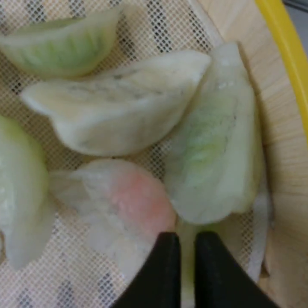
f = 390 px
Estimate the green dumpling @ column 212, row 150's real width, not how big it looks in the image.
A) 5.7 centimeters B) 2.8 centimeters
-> B
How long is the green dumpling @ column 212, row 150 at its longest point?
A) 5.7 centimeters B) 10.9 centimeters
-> A
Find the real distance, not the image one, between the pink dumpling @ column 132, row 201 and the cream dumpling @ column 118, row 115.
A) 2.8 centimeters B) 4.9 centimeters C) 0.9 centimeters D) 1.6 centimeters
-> A
